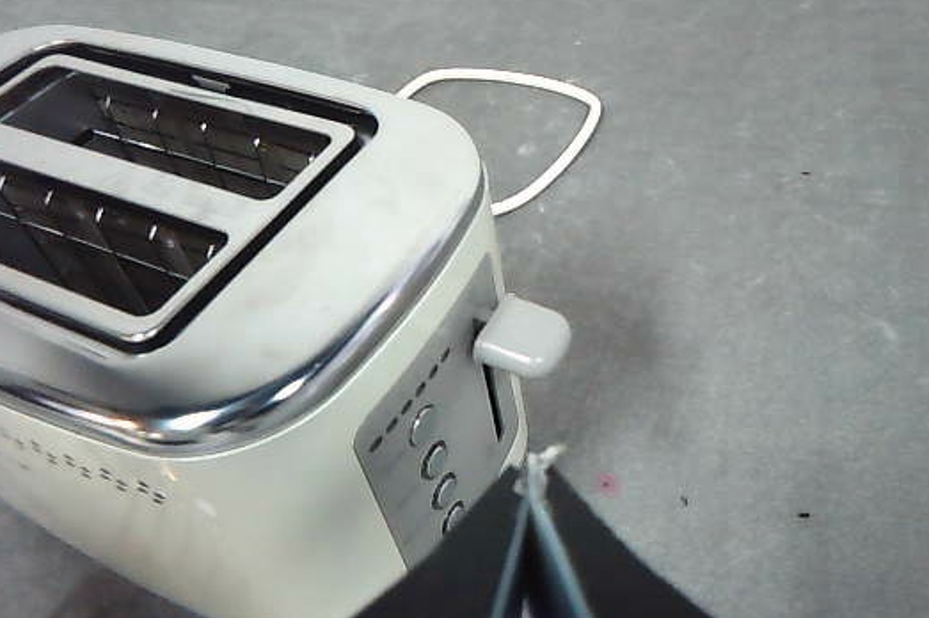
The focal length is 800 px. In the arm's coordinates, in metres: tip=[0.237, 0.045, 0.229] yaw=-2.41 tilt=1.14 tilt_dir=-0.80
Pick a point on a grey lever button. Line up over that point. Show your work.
Grey lever button: at (521, 338)
Going straight down, the gripper lands: below the image
Error right in the image ~ -0.013 m
Error up in the image ~ 0.114 m
Image right, in the arm's axes = (cos(yaw), sin(yaw)) = (cos(-2.41), sin(-2.41)) = (-0.744, -0.668)
Image up, in the arm's axes = (-sin(yaw), cos(yaw)) = (0.668, -0.744)
Move = error right * image right + error up * image up = -0.013 * (-0.744, -0.668) + 0.114 * (0.668, -0.744) = (0.086, -0.076) m
New position = tip + move = (0.237, 0.045) + (0.086, -0.076) = (0.323, -0.031) m
Length of the move = sqrt(0.086**2 + (-0.076)**2) = 0.115 m
Lined up before the move (within 0.02 m)? 0.115 >= 0.02, so no
